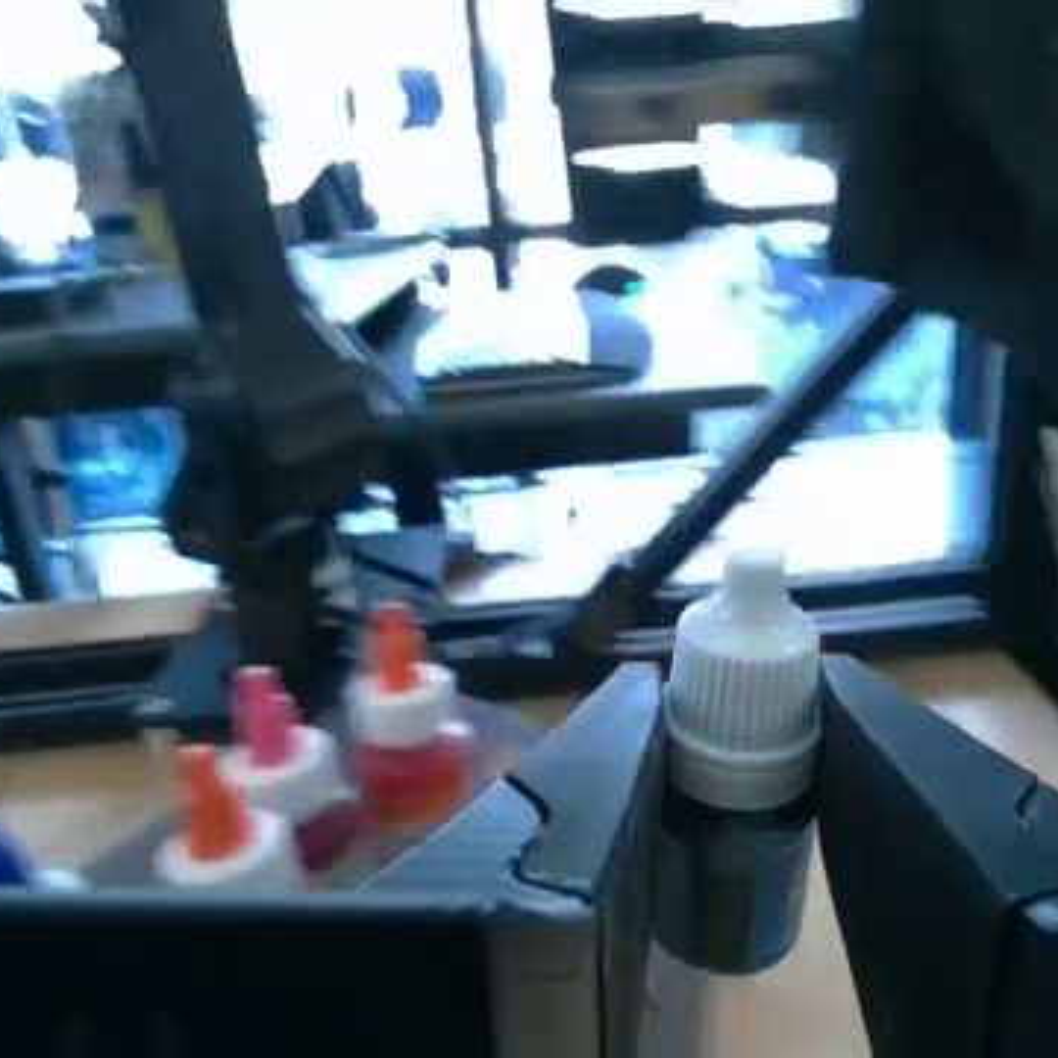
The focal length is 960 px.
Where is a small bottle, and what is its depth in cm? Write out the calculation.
Position in the image: (415, 736)
Edge pixels: (355, 719), (454, 715)
Size in pixels = sqrt((454 - 355)**2 + (719 - 715)**2) = 99 px
Actual size ~ 2.8 cm
Distance = focal length * actual size / size in pixels = 960 * 2.8 / 99 = 27.2 cm
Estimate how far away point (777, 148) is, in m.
0.173
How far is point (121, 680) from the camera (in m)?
0.500
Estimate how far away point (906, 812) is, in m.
0.073
